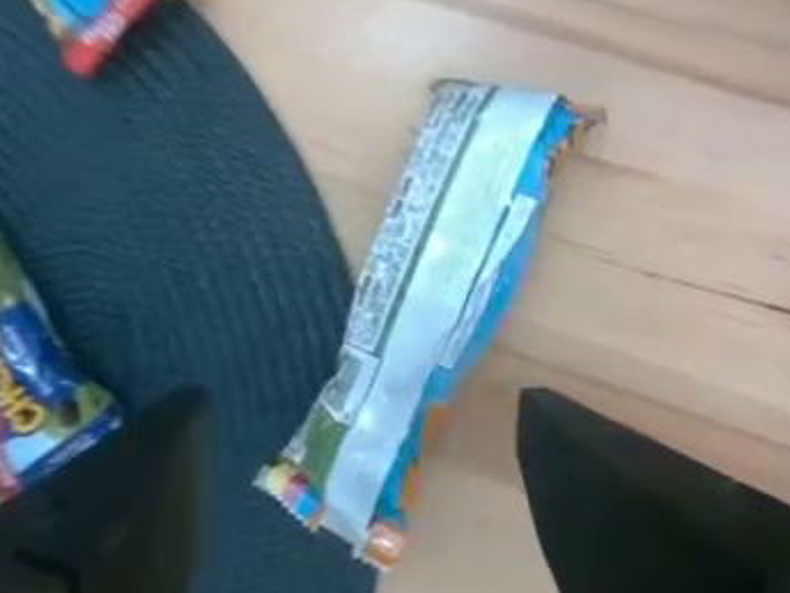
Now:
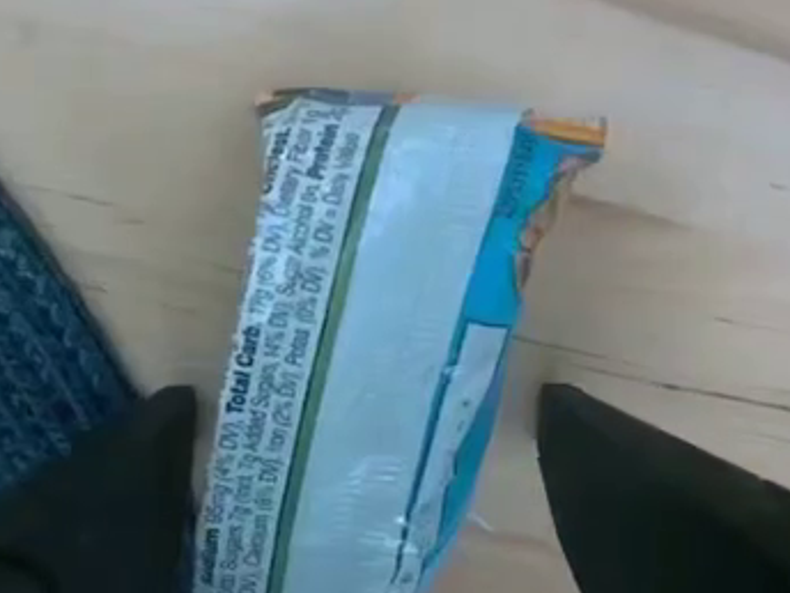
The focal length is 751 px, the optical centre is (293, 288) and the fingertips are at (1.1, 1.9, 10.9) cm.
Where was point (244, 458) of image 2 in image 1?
[392, 242]
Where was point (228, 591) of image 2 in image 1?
[370, 309]
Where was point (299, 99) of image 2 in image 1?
[449, 83]
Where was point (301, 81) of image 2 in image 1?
[449, 84]
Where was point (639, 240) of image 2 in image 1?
[632, 185]
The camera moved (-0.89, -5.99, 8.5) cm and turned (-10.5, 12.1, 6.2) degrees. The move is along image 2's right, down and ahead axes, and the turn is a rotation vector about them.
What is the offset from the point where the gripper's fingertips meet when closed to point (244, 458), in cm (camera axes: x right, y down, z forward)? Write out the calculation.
Match in image 1: (392, 242)
Lens distortion: small
Corrected for the turn = (392, 242) rotated by (10.5, -12.1, -6.2) degrees = (220, 99)
Disparity in y = 99 - 458 = -359 px
Pixels from centre = 99 - 288 = -189 px
Depth = (focal length * move down - pixels from centre * move ahead) / disparity = (751 * (-5.99) - (-189) * 8.5) / (-359) = (-4498.49 - (-1606.5)) / (-359) = -2891.99 / (-359) = 8.1 cm
Right of the camera = (x - centre x) * depth / focal length = (244 - 293) * 8.1 / 751 = -0.5 cm
Down from the camera = (y - centre y) * depth / focal length = (458 - 288) * 8.1 / 751 = 1.8 cm
Offset = (right, down, depth) - fingertips = (-0.5, 1.8, 8.1) - (1.1, 1.9, 10.9) = (-1.6, -0.1, -2.8) cm
Would the fingertips close on that exact spot? maybe
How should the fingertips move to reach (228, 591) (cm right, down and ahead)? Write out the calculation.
Match in image 1: (370, 309)
Lens distortion: small
Corrected for the turn = (370, 309) rotated by (10.5, -12.1, -6.2) degrees = (205, 170)
Disparity in y = 170 - 591 = -421 px
Pixels from centre = 170 - 288 = -118 px
Depth = (focal length * move down - pixels from centre * move ahead) / disparity = (751 * (-5.99) - (-118) * 8.5) / (-421) = (-4498.49 - (-1003)) / (-421) = -3495.49 / (-421) = 8.3 cm
Right of the camera = (x - centre x) * depth / focal length = (228 - 293) * 8.3 / 751 = -0.7 cm
Down from the camera = (y - centre y) * depth / focal length = (591 - 288) * 8.3 / 751 = 3.3 cm
Offset = (right, down, depth) - fingertips = (-0.7, 3.3, 8.3) - (1.1, 1.9, 10.9) = (-1.8, 1.4, -2.6) cm
Would the fingertips close on that exact spot? maybe
